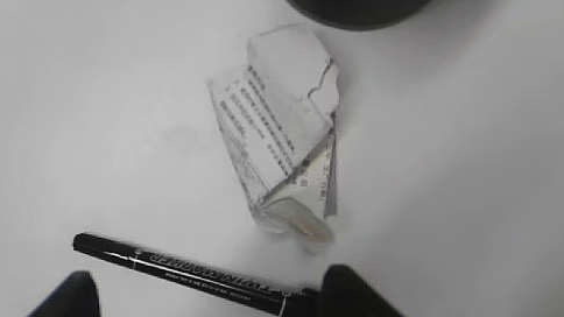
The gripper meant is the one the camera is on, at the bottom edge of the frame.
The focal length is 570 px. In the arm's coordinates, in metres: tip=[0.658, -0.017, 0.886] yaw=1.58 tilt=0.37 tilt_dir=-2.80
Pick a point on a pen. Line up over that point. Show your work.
Pen: pixel (191, 273)
Spot straight below the gripper: (239, 231)
Error right in the image: about -0.019 m
Error up in the image: about -0.017 m
Image right, in the arm's axes = (cos(yaw), sin(yaw)) = (cos(1.58), sin(1.58)) = (-0.009, 1.000)
Image up, in the arm's axes = (-sin(yaw), cos(yaw)) = (-1.000, -0.009)
Move = error right * image right + error up * image up = -0.019 * (-0.009, 1.000) + (-0.017) * (-1.000, -0.009) = (0.017, -0.019) m
New position = tip + move = (0.658, -0.017) + (0.017, -0.019) = (0.675, -0.036) m
Distance to move = sqrt(0.017^2 + (-0.019)^2) = 0.025 m
Lined up before the move (within 0.02 m)? 0.025 >= 0.02, so no
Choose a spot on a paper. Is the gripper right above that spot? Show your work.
Paper: pixel (283, 133)
Spot straight below the gripper: (239, 231)
Error right in the image: about 0.017 m
Error up in the image: about 0.040 m
Image right, in the arm's axes = (cos(yaw), sin(yaw)) = (cos(1.58), sin(1.58)) = (-0.009, 1.000)
Image up, in the arm's axes = (-sin(yaw), cos(yaw)) = (-1.000, -0.009)
Move = error right * image right + error up * image up = 0.017 * (-0.009, 1.000) + 0.040 * (-1.000, -0.009) = (-0.040, 0.017) m
New position = tip + move = (0.658, -0.017) + (-0.040, 0.017) = (0.618, 0.000) m
Distance to move = sqrt((-0.040)^2 + 0.017^2) = 0.043 m
Lined up (within 0.02 m)? 0.043 >= 0.02, so no
